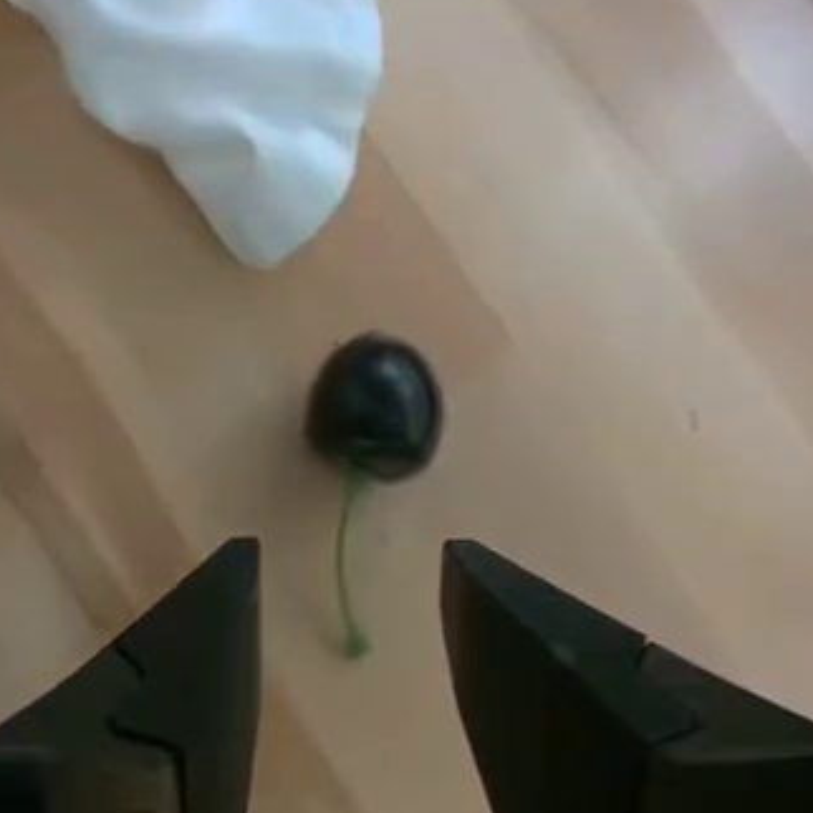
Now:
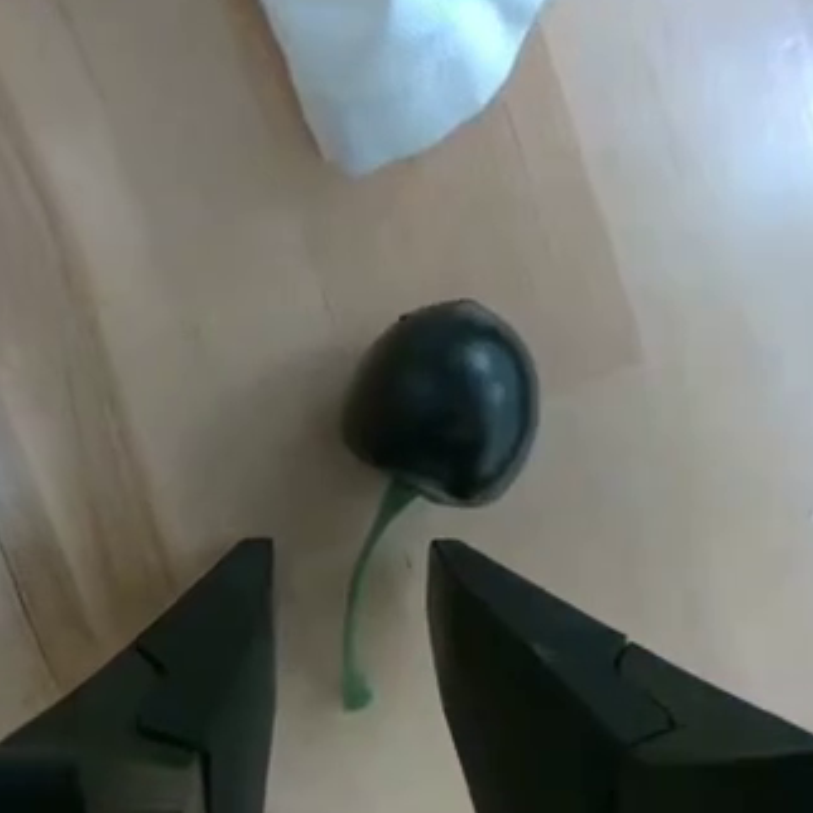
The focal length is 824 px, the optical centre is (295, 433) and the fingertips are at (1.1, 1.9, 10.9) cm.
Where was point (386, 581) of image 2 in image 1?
[364, 552]
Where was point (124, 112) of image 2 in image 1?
[96, 268]
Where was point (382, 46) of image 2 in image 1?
[258, 180]
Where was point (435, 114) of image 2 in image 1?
[309, 215]
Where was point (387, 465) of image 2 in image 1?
[344, 451]
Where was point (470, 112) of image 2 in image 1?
[333, 207]
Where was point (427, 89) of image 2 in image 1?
[299, 200]
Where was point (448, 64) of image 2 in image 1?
[308, 180]
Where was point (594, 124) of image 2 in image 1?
[427, 190]
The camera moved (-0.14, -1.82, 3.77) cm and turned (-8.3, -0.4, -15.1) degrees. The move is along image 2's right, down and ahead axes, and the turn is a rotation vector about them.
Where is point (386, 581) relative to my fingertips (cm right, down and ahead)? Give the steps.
In image 1: (364, 552)
Lens distortion: small
Corrected for the turn = (364, 552) rotated by (8.3, 0.4, 15.1) degrees = (351, 448)
Parallax in y = 448 - 581 = -133 px
Pixels from centre = 448 - 433 = 15 px
Depth = (focal length * move down - pixels from centre * move ahead) / parallax = (824 * (-1.82) - 15 * 3.77) / (-133) = (-1499.68 - 56.55) / (-133) = -1556.23 / (-133) = 11.7 cm
Right of the camera = (x - centre x) * depth / focal length = (386 - 295) * 11.7 / 824 = 1.3 cm
Down from the camera = (y - centre y) * depth / focal length = (581 - 433) * 11.7 / 824 = 2.1 cm
From the fingertips = (right, down, depth) - fingertips = (1.3, 2.1, 11.7) - (1.1, 1.9, 10.9) = (0.2, 0.2, 0.8) cm
Between the fingers? maybe
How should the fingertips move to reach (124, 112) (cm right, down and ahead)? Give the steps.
In image 1: (96, 268)
Lens distortion: small
Corrected for the turn = (96, 268) rotated by (8.3, 0.4, 15.1) degrees = (161, 92)
Parallax in x = 161 - 124 = 37 px
Pixels from centre = 161 - 295 = -134 px
Depth = (focal length * move right - pixels from centre * move ahead) / parallax = (824 * (-0.14) - (-134) * 3.77) / 37 = (-115.36 - (-505.18)) / 37 = 389.82 / 37 = 10.5 cm
Right of the camera = (x - centre x) * depth / focal length = (124 - 295) * 10.5 / 824 = -2.2 cm
Down from the camera = (y - centre y) * depth / focal length = (112 - 433) * 10.5 / 824 = -4.1 cm
From the fingertips = (right, down, depth) - fingertips = (-2.2, -4.1, 10.5) - (1.1, 1.9, 10.9) = (-3.3, -6.0, -0.4) cm
Between the fingers? no
